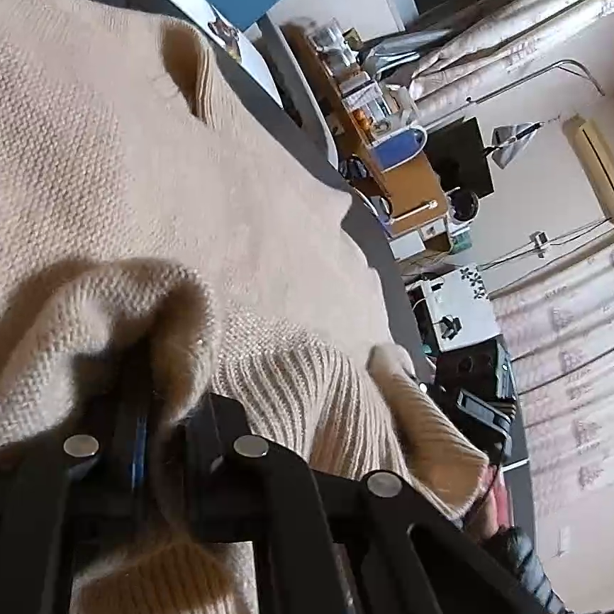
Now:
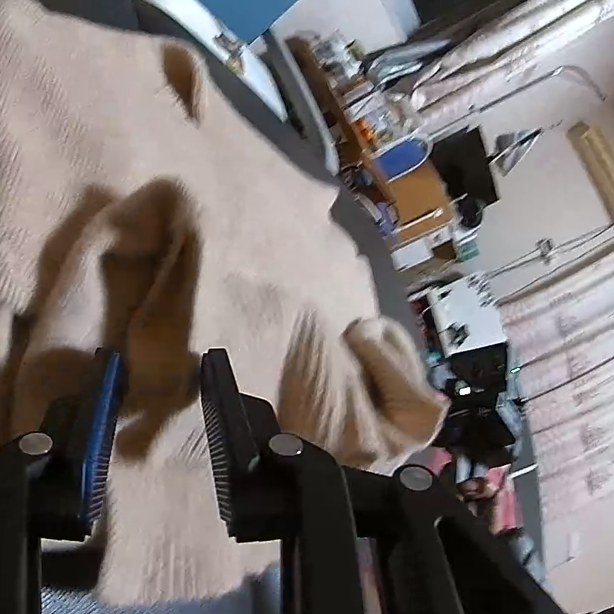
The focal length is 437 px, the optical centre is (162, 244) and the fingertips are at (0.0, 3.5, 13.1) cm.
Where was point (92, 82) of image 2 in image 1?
[69, 63]
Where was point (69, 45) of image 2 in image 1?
[40, 15]
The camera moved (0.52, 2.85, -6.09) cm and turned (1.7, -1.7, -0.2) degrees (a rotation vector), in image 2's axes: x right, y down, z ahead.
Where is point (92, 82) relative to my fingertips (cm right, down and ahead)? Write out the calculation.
In image 1: (69, 63)
Lens distortion: too large to triangulate
Depth ~ 21.1 cm
Right of the camera ~ -3.6 cm
Down from the camera ~ -8.3 cm
From the fingertips = (right, down, depth) - fingertips = (-3.6, -8.3, 21.1) - (0.0, 3.5, 13.1) = (-3.6, -11.8, 8.0) cm
Would the fingertips close on that exact spot? no
